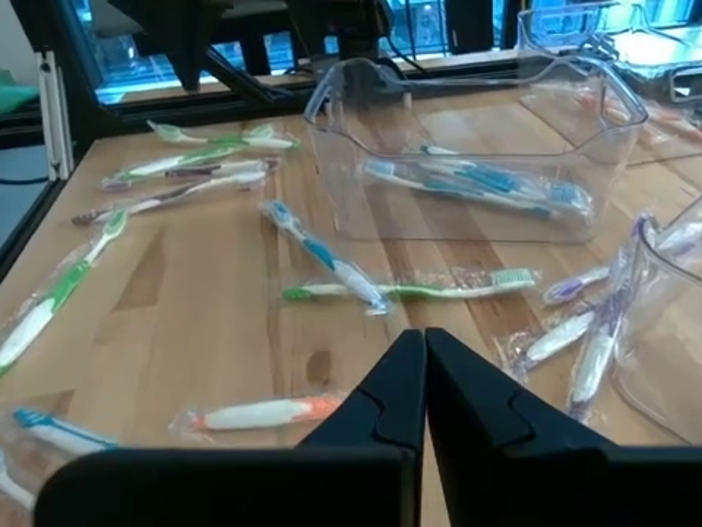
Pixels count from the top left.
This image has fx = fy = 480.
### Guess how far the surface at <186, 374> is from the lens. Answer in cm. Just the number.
31

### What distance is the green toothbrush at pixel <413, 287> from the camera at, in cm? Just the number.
34

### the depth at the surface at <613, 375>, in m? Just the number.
0.27

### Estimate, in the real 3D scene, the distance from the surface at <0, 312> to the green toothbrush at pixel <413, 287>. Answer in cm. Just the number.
31

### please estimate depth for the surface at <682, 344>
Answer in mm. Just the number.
283

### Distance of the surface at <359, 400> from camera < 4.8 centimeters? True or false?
false

